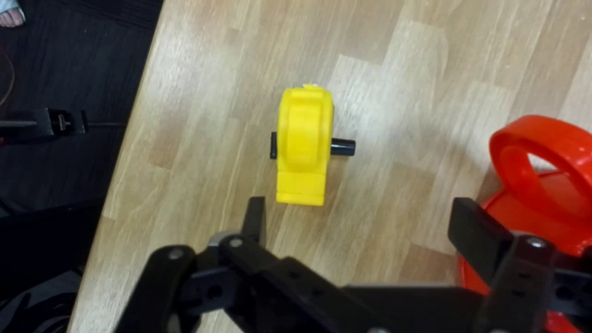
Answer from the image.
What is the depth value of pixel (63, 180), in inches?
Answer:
Roughly 42.4in
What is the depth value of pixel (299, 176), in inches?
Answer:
Roughly 7.3in
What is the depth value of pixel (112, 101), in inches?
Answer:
Roughly 41.9in
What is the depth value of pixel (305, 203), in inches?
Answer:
Roughly 7.4in
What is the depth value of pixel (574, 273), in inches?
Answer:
Roughly 4.3in
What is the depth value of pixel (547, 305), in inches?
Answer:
Roughly 3.2in
